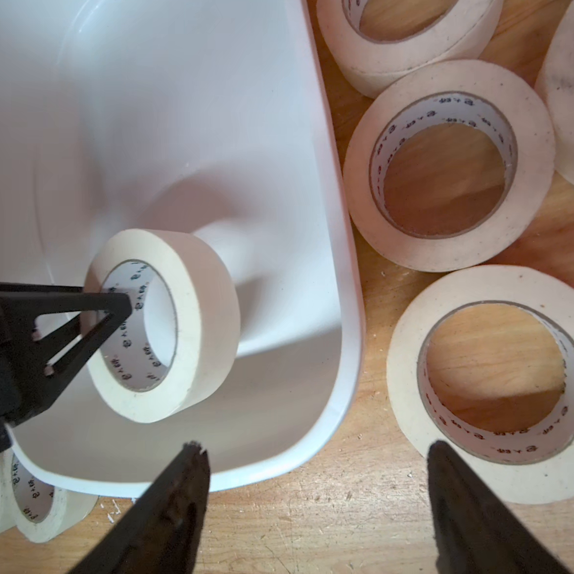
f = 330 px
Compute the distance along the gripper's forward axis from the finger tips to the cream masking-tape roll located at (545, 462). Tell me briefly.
About 1.9 in along the axis.
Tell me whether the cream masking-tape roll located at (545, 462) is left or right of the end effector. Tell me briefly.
Should be right.
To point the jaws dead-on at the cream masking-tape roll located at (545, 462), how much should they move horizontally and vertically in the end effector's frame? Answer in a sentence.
The gripper should go 4.5 in to the right and 2.6 in down.
